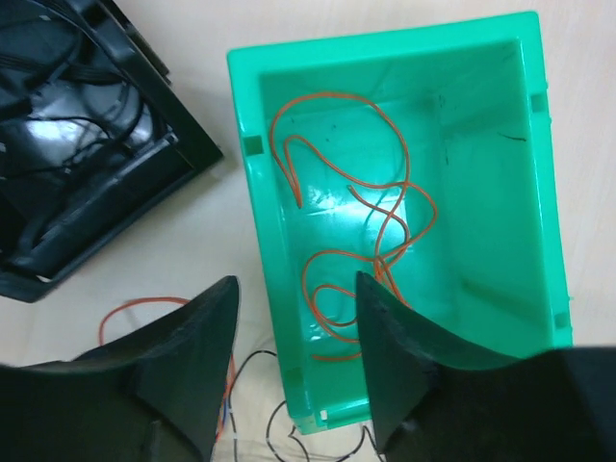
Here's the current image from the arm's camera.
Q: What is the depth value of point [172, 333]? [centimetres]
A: 8.8 cm
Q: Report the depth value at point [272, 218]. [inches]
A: 5.6 in
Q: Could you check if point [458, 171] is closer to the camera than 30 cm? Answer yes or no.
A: yes
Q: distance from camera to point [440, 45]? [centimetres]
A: 14.3 cm
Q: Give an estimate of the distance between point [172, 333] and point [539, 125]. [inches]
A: 6.0 in
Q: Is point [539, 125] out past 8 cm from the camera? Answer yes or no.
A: yes
